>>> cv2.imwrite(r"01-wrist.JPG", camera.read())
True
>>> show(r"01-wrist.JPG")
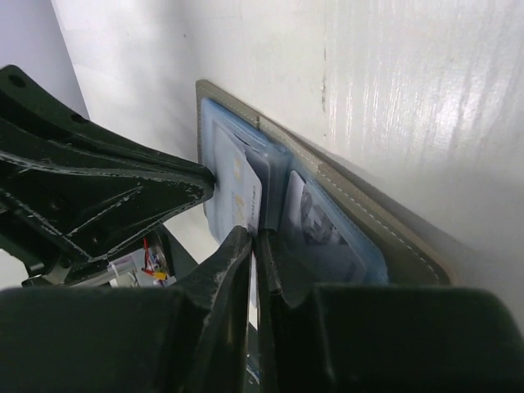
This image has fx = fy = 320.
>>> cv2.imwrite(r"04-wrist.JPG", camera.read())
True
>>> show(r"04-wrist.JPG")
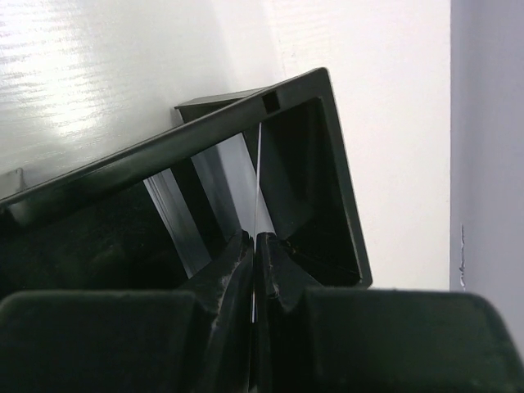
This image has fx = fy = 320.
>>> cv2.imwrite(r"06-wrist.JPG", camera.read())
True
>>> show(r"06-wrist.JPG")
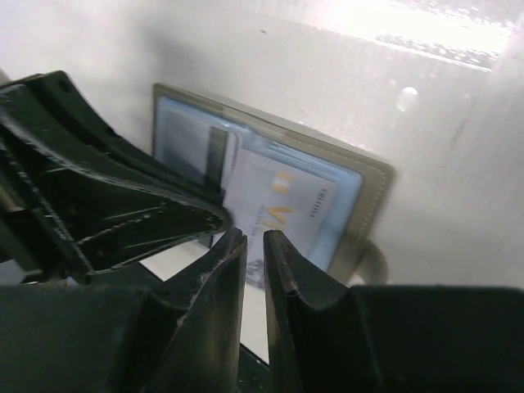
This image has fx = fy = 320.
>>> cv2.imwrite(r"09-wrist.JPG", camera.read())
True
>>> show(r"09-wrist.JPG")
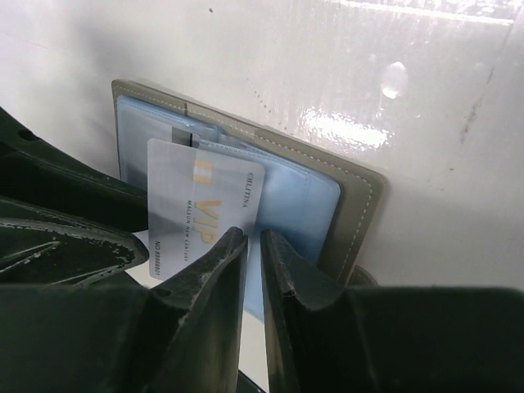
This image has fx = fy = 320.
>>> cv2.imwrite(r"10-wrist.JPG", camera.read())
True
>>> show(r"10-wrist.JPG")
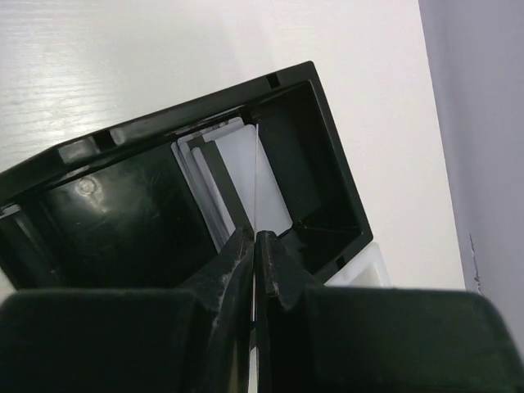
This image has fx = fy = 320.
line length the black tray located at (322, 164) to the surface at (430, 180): 0.260 m
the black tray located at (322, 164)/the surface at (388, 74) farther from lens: the surface at (388, 74)
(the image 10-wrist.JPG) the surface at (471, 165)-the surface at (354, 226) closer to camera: the surface at (354, 226)
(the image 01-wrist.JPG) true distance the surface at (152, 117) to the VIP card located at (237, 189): 0.159 m
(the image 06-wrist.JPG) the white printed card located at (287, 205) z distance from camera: 0.178 m
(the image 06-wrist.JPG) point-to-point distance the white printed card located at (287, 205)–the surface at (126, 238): 0.093 m
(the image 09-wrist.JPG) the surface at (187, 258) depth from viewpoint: 0.170 m
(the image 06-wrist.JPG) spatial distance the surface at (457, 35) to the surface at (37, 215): 0.205 m
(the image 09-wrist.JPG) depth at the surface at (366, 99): 0.109 m
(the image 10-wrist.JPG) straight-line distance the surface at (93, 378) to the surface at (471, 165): 0.505 m
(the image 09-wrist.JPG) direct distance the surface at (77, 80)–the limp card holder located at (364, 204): 0.210 m
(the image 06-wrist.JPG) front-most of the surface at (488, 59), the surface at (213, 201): the surface at (488, 59)
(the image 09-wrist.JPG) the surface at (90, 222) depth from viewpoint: 0.140 m
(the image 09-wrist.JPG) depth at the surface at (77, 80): 0.220 m
